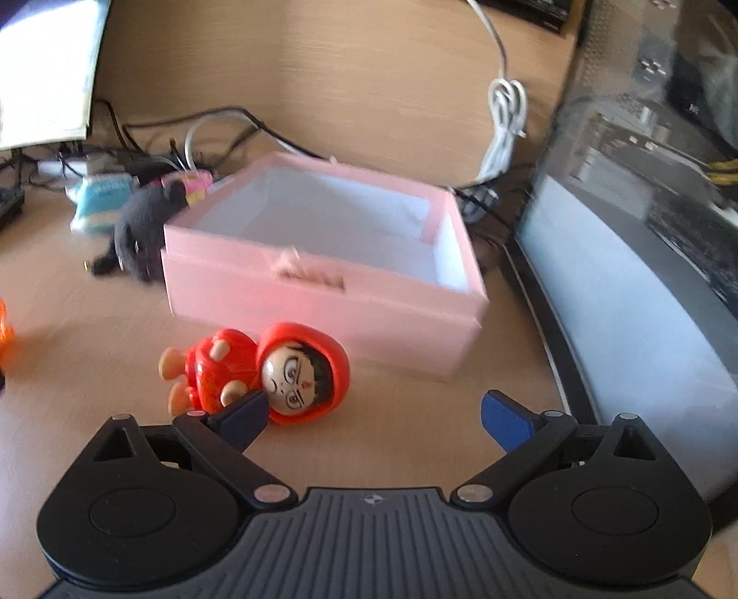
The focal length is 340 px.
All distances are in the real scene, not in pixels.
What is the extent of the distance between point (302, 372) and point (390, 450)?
0.07 m

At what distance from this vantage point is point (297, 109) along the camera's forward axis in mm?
366

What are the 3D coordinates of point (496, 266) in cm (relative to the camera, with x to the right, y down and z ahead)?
(13.4, -4.8, 35.9)

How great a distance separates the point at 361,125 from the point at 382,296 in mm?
279

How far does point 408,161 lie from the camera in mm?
389

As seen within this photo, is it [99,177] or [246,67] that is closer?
[99,177]

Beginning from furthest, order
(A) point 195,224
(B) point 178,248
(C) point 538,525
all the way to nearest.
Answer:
(A) point 195,224 → (B) point 178,248 → (C) point 538,525

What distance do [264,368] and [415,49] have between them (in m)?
0.38

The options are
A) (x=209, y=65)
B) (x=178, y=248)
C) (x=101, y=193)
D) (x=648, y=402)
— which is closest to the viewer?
(x=648, y=402)

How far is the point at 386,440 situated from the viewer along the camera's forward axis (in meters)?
0.17

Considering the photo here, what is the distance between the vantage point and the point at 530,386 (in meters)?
0.23

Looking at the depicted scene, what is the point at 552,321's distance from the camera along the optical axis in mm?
232

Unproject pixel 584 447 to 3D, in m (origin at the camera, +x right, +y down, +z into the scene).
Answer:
(0.055, 0.036, 0.073)

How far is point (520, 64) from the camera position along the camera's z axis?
29.3 centimetres

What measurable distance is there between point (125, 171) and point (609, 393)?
0.55 meters

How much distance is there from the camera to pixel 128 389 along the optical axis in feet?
0.51

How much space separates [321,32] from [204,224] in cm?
28.3

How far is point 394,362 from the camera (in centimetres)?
21.8

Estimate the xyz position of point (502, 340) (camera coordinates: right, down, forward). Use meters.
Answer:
(0.102, 0.024, 0.261)

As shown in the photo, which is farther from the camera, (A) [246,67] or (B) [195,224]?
(A) [246,67]

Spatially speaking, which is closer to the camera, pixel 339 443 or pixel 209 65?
pixel 339 443

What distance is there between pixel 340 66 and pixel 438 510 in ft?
1.41

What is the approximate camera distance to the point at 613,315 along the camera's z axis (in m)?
0.17
